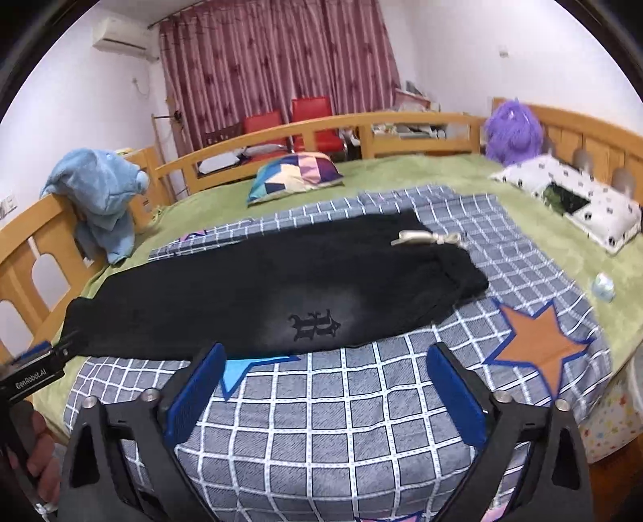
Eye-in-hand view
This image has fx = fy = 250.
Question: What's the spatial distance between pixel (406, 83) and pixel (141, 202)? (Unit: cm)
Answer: I get 242.6 centimetres.

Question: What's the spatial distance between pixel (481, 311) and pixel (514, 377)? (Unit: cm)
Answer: I get 12.1 centimetres.

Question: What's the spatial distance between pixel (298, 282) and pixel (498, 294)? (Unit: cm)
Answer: I get 33.6 centimetres.

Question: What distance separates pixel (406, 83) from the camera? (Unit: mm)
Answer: Maybe 1806 millimetres.

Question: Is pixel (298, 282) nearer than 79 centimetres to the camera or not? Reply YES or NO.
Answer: YES

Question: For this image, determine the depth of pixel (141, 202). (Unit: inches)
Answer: Its depth is about 39.4 inches.

